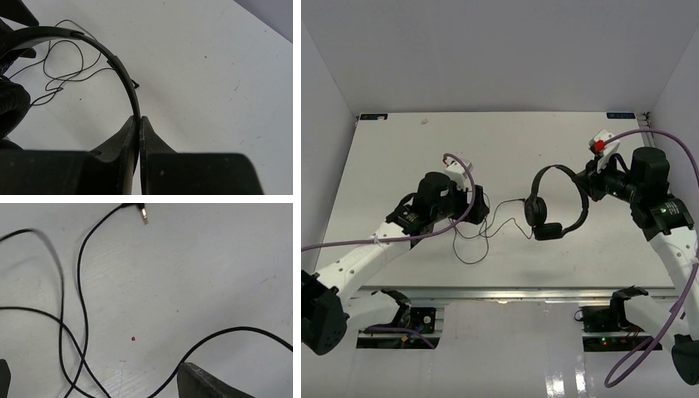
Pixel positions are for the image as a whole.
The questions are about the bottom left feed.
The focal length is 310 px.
Operator: fingertips to the plug at <142, 212> under 400 mm? Return a boolean.
Robot: true
